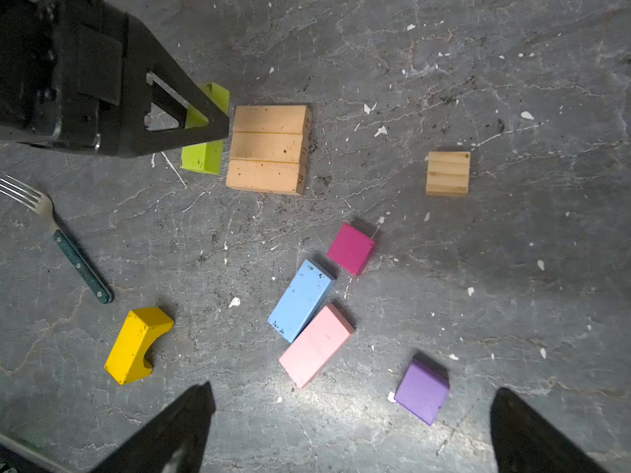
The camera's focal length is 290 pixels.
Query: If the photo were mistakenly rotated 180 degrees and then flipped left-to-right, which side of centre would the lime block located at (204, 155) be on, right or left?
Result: Left.
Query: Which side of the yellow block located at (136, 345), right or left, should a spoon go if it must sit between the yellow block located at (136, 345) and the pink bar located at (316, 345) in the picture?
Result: Right.
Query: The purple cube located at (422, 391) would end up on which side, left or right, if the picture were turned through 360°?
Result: Right.
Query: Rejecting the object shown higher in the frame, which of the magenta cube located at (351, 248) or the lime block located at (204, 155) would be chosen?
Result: The magenta cube.
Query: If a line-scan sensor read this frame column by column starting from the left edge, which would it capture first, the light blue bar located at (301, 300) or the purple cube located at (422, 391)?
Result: The light blue bar.
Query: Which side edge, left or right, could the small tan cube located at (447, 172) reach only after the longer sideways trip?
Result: Left.
